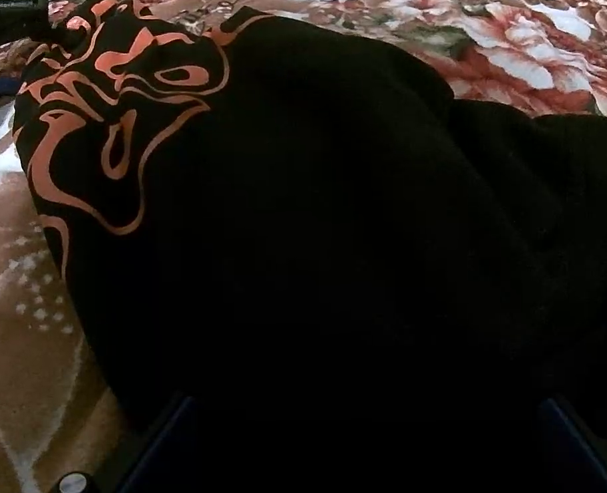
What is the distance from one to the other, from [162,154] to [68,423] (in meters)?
0.103

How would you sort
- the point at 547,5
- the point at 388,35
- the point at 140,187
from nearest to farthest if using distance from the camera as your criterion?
1. the point at 140,187
2. the point at 388,35
3. the point at 547,5

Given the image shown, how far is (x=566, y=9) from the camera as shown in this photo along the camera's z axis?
1.182ft

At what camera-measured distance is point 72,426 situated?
0.105 m

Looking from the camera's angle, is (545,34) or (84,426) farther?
(545,34)

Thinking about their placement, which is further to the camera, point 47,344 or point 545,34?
point 545,34

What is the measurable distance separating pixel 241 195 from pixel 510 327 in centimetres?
9.6

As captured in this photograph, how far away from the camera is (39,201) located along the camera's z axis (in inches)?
5.66

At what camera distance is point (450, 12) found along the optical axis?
0.969 ft

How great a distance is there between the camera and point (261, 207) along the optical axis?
13.5 cm

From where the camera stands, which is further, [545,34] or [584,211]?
[545,34]

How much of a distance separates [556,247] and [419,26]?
23.0cm

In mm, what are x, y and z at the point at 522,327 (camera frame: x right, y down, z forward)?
(65, 24, 108)

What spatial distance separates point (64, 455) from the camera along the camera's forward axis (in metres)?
0.098

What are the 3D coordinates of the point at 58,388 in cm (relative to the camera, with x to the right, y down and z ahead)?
(-8.5, 4.4, 11.4)

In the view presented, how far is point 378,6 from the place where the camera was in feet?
0.998

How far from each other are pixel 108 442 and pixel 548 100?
28.0 centimetres

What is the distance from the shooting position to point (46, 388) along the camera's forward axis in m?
0.114

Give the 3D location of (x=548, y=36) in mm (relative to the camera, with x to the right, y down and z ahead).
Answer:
(200, -191, 274)

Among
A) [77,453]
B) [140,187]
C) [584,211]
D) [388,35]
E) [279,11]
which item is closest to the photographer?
[77,453]

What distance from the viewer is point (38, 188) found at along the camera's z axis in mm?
146

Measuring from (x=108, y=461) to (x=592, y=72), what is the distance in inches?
14.39

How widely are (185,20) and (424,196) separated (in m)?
0.299
